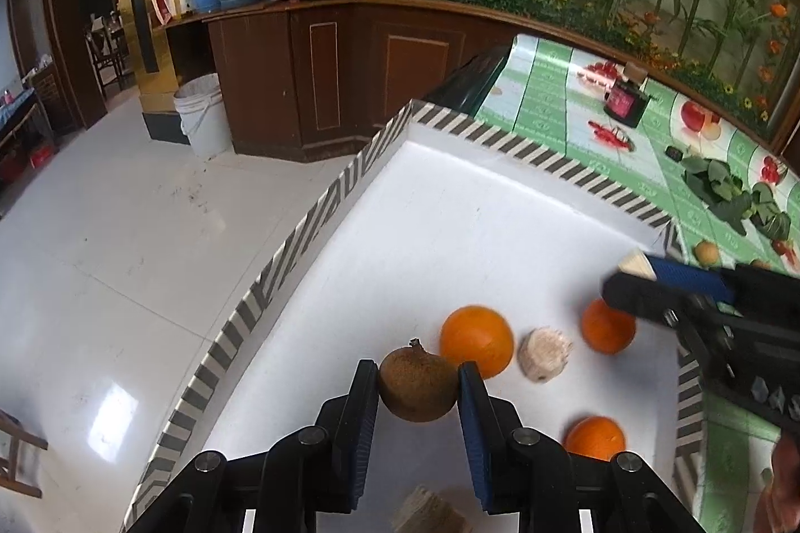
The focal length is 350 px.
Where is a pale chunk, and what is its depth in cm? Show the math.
Location: (544, 354)
Edge pixels: (523, 375), (562, 332)
Span in the image = sqrt((562 - 523)^2 + (375 - 332)^2) = 58 px
Physical span: about 2.8 cm
Depth = focal length * physical span / span in the image = 350 * 2.8 / 58 = 16.9 cm
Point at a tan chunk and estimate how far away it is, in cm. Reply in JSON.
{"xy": [432, 522], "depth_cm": 10.1}
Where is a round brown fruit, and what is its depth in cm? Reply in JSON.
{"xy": [418, 384], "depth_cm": 11.0}
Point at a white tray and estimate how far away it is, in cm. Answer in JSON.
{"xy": [466, 204], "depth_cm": 22.6}
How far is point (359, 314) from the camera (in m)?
0.171
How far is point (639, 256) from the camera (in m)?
0.143
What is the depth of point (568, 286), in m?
0.202
